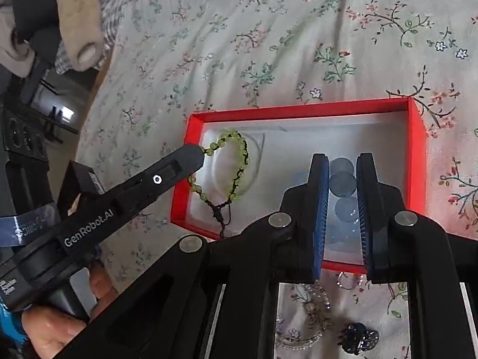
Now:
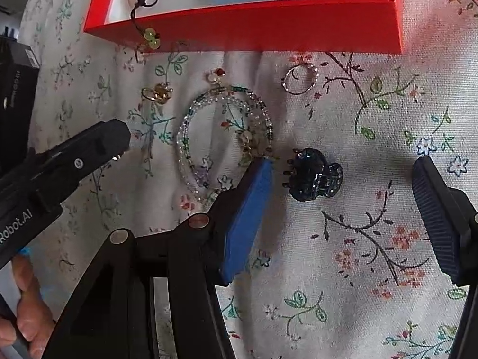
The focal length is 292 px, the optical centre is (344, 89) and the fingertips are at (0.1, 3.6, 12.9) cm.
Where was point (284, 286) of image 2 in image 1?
out of view
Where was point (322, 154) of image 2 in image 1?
[364, 325]
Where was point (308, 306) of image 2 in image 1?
out of view
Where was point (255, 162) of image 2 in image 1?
[316, 324]
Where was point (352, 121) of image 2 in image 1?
[385, 306]
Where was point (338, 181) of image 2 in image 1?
[376, 341]
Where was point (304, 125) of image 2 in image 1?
[352, 306]
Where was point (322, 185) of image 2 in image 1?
[364, 344]
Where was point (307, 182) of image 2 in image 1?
[354, 344]
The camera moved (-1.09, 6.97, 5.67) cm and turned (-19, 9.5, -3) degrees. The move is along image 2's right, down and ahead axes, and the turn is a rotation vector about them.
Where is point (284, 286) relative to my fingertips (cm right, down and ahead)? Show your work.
In image 1: out of view, so can't triangulate
Estimated depth ≈ 11.8 cm
Right of the camera ≈ -3.0 cm
Down from the camera ≈ 9.8 cm
Offset = (right, down, depth) − fingertips = (-3.0, 9.8, 11.8) − (0.1, 3.6, 12.9) = (-3.1, 6.2, -1.1) cm
Would the fingertips close on that exact spot? no
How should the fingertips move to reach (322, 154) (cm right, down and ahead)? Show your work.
In image 1: (364, 325)
Lens distortion: too large to triangulate
Estimated depth ≈ 13.1 cm
Right of the camera = (x − centre x) × depth ÷ focal length = (322 − 344) × 13.1 ÷ 292 = -1.0 cm
Down from the camera = (y − centre y) × depth ÷ focal length = (154 − 89) × 13.1 ÷ 292 = 2.9 cm
Offset = (right, down, depth) − fingertips = (-1.0, 2.9, 13.1) − (0.1, 3.6, 12.9) = (-1.1, -0.7, 0.2) cm
Would the fingertips close on that exact spot? yes
